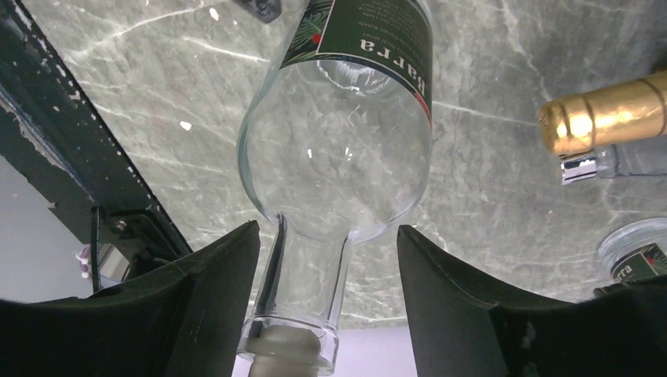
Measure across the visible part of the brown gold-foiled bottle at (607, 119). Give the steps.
Real size ~ 2.6 cm
Edges: (600, 89), (614, 143)
Apparent size = sqrt((614 - 600)**2 + (143 - 89)**2) = 56 px
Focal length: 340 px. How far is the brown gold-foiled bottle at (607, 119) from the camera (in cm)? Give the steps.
Distance = focal length * real size / apparent size = 340 * 2.6 / 56 = 15.8 cm
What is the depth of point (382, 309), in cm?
53.6
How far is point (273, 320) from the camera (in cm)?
11.4
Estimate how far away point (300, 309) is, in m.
0.116
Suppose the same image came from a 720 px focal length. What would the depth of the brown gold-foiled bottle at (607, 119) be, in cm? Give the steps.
Distance = focal length * real size / apparent size = 720 * 2.6 / 56 = 33.4 cm
